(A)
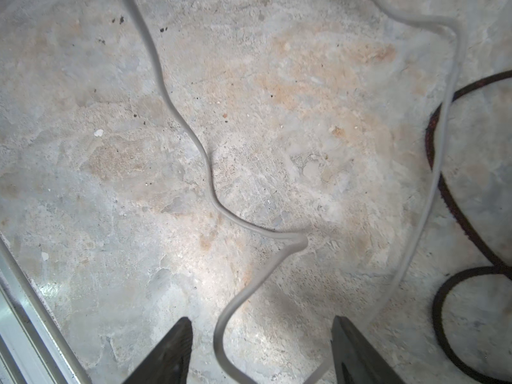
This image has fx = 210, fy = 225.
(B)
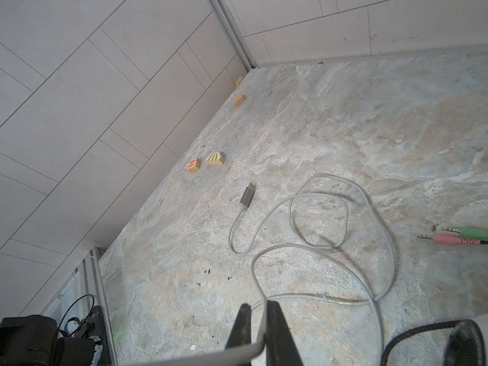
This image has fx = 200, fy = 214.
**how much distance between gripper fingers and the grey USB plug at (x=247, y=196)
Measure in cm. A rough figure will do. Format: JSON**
{"answer_cm": 29}

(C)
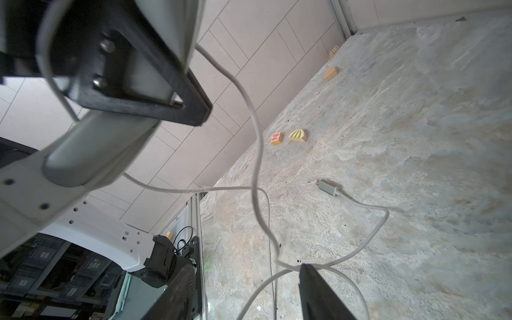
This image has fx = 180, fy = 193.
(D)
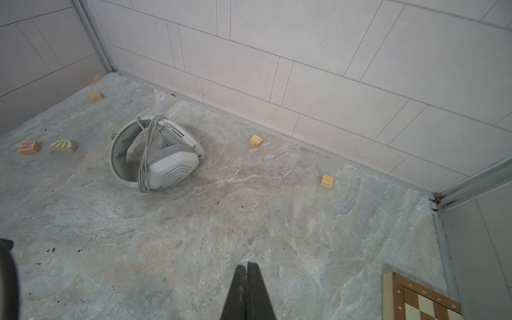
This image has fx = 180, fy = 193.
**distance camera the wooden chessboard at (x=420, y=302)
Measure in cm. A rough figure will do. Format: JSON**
{"answer_cm": 33}

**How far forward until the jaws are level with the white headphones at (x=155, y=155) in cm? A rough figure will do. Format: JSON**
{"answer_cm": 28}

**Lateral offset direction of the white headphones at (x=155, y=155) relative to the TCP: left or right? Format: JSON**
{"answer": "left"}

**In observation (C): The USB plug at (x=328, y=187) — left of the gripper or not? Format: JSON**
{"answer": false}

